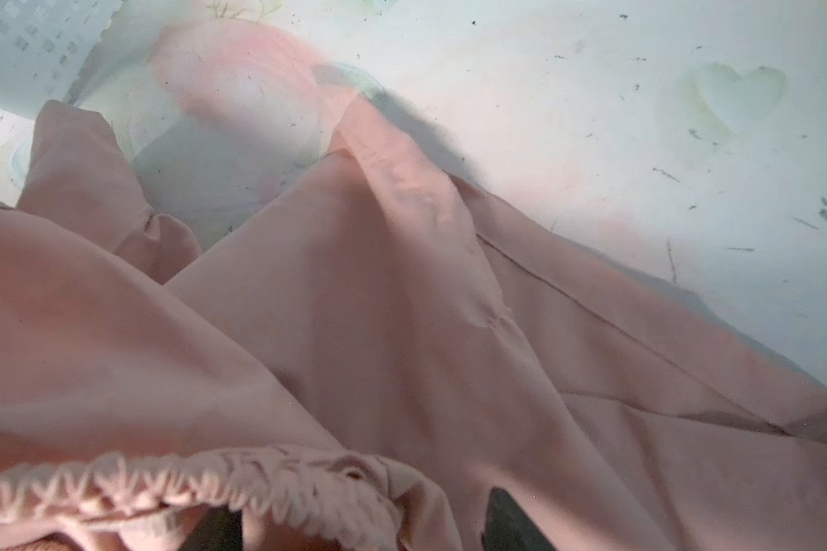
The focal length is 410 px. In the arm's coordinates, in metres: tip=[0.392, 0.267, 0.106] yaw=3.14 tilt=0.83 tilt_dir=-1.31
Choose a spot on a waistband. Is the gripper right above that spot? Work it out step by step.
Waistband: at (206, 483)
Spot straight below the gripper: (408, 469)
Offset right in the picture ~ -0.026 m
Offset up in the picture ~ 0.007 m, after correcting for the viewing angle (in raw pixels, the point is below the landing spot)
Picture right, in the arm's axes = (cos(yaw), sin(yaw)) = (cos(3.14), sin(3.14)) = (-1.000, 0.002)
Picture up, in the arm's axes = (-sin(yaw), cos(yaw)) = (-0.002, -1.000)
Move = offset right * picture right + offset up * picture up = -0.026 * (-1.000, 0.002) + 0.007 * (-0.002, -1.000) = (0.026, -0.007) m
New position = tip + move = (0.392, 0.267) + (0.026, -0.007) = (0.418, 0.260) m
Distance to move = sqrt(0.026**2 + (-0.007)**2) = 0.027 m
Lined up (within 0.02 m)? 0.027 >= 0.02, so no
